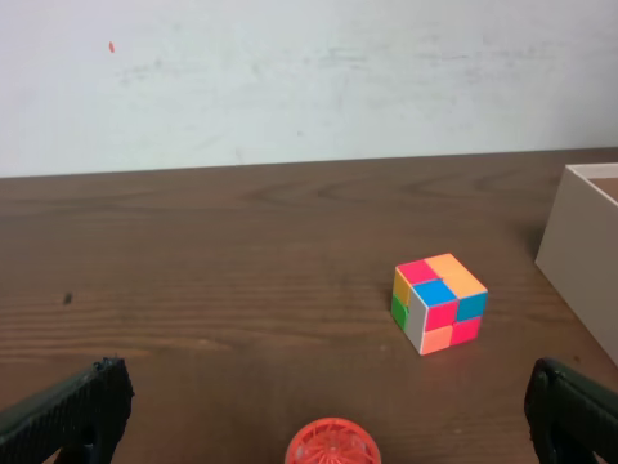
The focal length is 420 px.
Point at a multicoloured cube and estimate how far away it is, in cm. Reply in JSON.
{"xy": [439, 295], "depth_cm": 29.1}
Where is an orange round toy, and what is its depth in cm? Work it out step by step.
Location: (331, 442)
Endpoints: (291, 440), (374, 440)
Span in the image = 374 − 291 = 83 px
Real span ≈ 4.6 cm
Distance from the camera = focal length × real span ÷ span in the image = 420 × 4.6 ÷ 83 = 23.3 cm
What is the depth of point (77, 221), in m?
0.49
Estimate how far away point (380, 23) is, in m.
0.52
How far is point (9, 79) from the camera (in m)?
0.52
